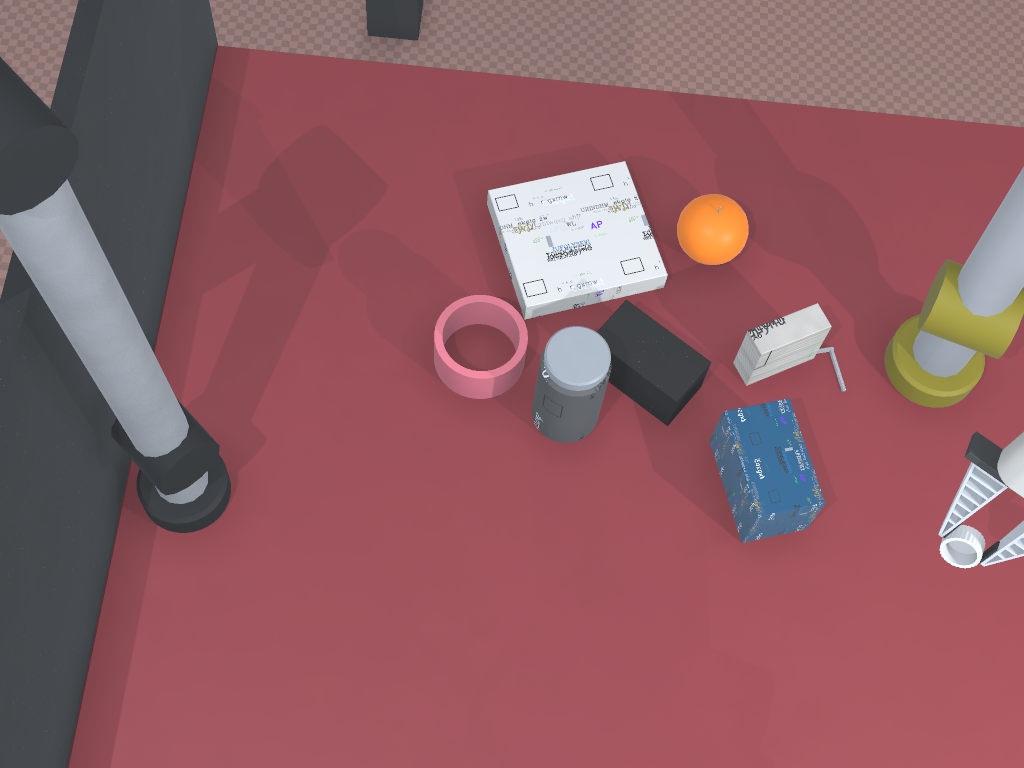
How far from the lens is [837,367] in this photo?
1475 mm

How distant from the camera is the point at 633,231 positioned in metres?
1.501

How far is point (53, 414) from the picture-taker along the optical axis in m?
1.137

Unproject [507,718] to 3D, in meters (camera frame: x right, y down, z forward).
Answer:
(-0.004, 0.303, 1.311)

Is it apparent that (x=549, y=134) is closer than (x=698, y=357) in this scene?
No

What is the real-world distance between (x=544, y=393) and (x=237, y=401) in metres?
0.311

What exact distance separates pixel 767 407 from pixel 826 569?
0.548ft

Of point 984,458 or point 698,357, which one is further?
point 698,357

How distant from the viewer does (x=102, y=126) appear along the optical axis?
3.920 ft

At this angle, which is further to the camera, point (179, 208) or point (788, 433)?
point (179, 208)

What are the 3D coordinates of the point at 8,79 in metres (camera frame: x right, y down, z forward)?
(-0.279, -0.169, 0.801)

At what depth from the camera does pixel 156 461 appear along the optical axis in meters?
1.233

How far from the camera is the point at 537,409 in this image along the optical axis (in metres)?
1.395

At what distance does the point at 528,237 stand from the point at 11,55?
4.729ft

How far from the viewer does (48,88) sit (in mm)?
2513

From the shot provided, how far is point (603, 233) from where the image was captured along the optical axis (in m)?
1.498

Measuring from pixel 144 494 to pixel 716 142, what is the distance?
28.26 inches
